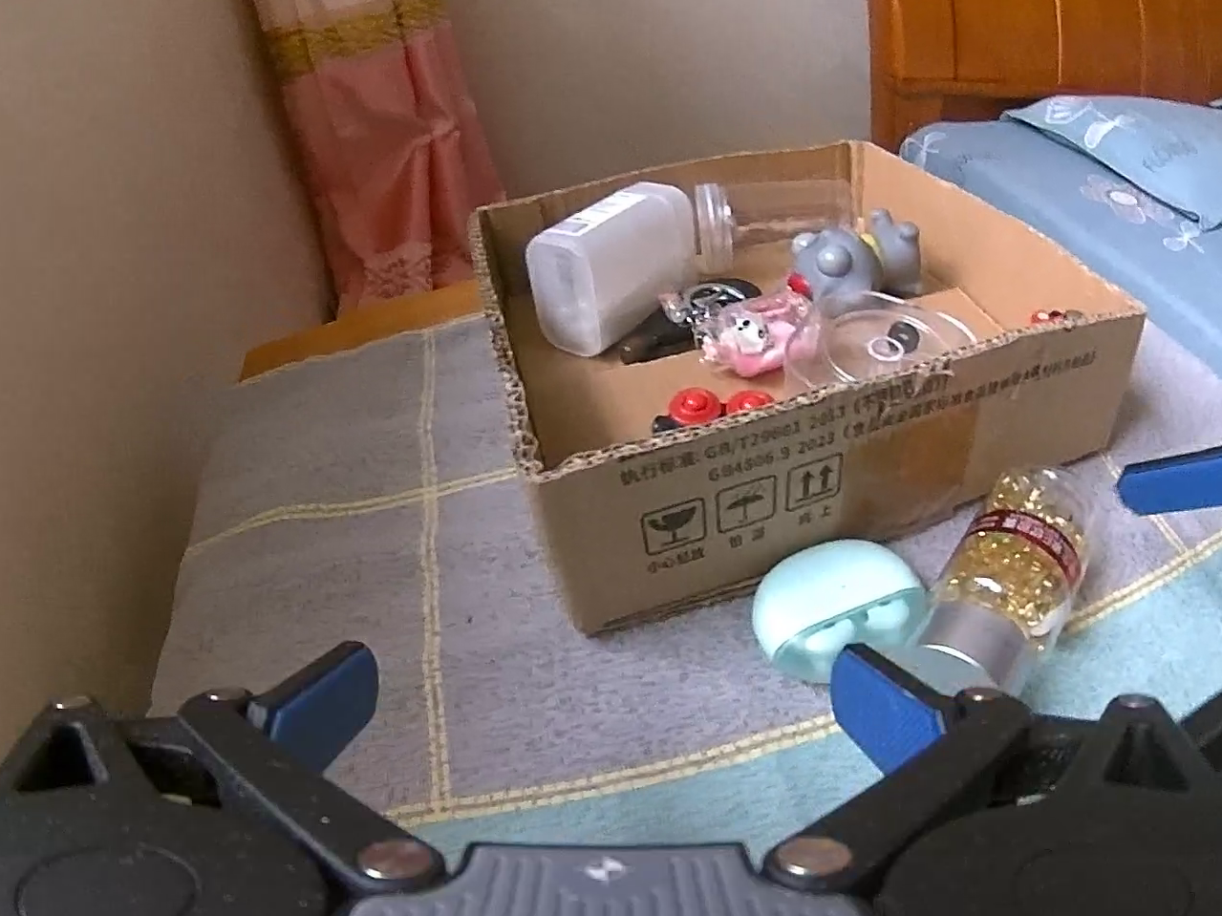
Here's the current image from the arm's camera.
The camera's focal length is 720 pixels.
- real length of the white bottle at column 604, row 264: 9 centimetres
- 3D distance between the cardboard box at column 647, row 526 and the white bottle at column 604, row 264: 15 centimetres
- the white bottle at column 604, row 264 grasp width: 6 centimetres
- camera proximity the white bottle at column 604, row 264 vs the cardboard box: the cardboard box
